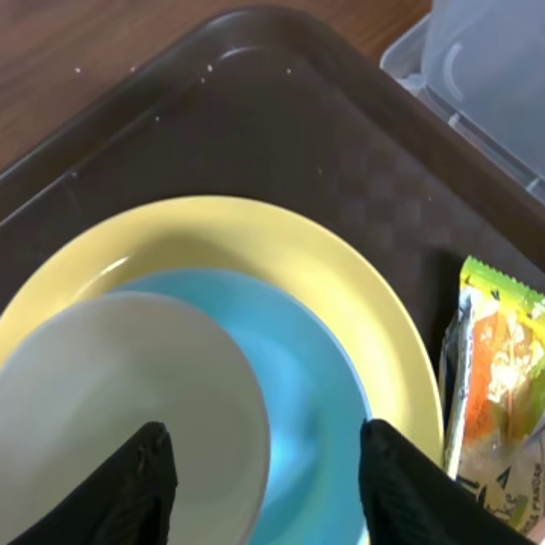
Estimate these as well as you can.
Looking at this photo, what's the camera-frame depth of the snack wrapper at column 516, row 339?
roughly 186 millimeters

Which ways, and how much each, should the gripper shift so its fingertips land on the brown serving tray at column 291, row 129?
16 millimeters to the right, 30 millimeters up, 175 millimeters forward

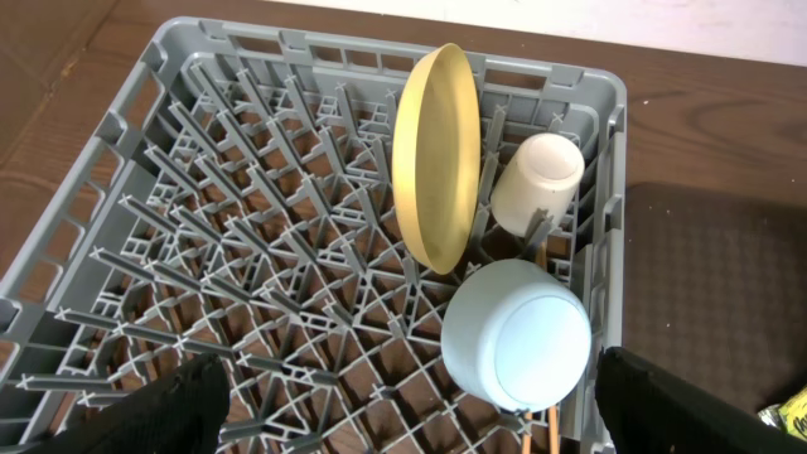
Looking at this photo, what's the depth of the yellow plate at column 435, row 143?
roughly 372 millimeters

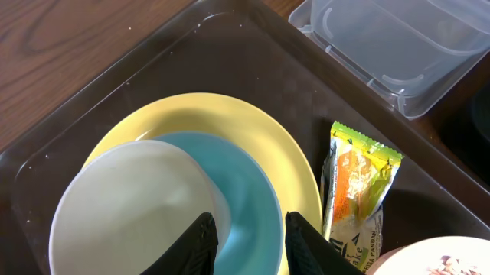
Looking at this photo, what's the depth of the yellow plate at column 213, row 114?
roughly 201 millimeters

